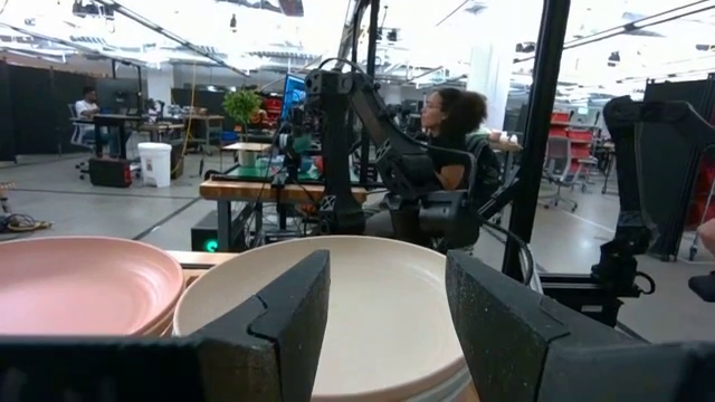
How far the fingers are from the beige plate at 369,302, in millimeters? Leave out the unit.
195

